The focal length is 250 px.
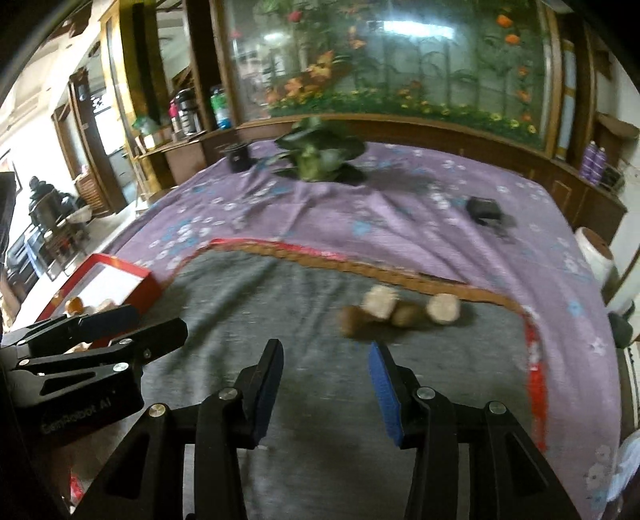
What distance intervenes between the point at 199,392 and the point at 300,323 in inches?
4.11

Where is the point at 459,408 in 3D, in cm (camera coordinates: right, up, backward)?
(4.6, -4.2, -6.7)

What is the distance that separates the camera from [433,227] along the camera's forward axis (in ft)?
0.953

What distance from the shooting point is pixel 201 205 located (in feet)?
1.333

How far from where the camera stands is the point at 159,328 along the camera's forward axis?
0.113 meters

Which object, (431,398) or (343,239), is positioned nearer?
(431,398)

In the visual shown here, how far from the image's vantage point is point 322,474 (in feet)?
0.406

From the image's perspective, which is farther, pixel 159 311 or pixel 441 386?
pixel 159 311

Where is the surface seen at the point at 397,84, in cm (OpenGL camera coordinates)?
(37.5, 100.2, -89.1)

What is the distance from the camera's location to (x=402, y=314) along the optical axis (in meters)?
0.184

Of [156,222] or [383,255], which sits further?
[156,222]

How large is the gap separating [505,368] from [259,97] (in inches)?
63.46

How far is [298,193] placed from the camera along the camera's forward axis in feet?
1.230

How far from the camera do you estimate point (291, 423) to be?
0.492ft

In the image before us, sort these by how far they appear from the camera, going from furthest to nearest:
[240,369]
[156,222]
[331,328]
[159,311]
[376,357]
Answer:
[156,222] → [159,311] → [331,328] → [240,369] → [376,357]

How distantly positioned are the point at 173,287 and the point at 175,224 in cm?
18.6

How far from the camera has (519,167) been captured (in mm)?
858

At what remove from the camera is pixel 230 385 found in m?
0.171

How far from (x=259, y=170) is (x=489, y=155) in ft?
3.707

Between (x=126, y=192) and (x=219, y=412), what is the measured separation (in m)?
4.347

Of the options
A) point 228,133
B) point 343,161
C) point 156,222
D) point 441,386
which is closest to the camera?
point 441,386

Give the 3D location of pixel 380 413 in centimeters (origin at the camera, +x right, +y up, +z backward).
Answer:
(4.0, -8.9, -15.0)

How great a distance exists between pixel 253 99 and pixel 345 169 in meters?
1.248
